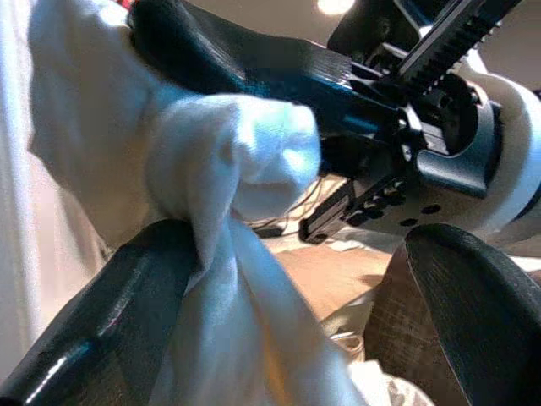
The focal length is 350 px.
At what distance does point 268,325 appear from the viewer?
0.323ft

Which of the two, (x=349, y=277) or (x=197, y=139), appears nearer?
(x=197, y=139)

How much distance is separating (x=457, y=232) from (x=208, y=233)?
61mm

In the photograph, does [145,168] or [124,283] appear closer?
[124,283]

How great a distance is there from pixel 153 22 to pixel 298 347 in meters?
0.091

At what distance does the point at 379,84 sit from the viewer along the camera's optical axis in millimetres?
94

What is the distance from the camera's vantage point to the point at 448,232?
8.5 centimetres

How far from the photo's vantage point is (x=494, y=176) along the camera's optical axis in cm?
10.3

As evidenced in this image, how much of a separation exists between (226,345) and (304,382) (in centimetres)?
2.4

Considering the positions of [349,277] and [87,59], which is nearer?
[87,59]

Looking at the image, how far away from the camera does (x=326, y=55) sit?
3.55 inches

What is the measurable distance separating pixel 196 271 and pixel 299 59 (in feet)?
0.194

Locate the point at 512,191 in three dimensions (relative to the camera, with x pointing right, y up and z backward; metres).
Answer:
(0.069, 0.003, -0.099)

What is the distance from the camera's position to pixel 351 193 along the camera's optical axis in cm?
11.7

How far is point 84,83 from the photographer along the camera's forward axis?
0.093m

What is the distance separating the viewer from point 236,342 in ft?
0.313

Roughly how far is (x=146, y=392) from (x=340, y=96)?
7.9cm

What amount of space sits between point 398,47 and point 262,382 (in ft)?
0.383

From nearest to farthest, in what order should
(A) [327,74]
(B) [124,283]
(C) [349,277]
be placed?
1. (B) [124,283]
2. (A) [327,74]
3. (C) [349,277]

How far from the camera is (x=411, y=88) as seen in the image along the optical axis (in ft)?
0.314

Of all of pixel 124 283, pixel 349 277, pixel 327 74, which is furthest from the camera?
pixel 349 277

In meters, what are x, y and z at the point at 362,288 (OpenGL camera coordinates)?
(0.212, -0.205, -0.825)

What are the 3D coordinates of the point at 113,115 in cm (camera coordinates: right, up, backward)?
(-4.2, 2.3, -9.0)
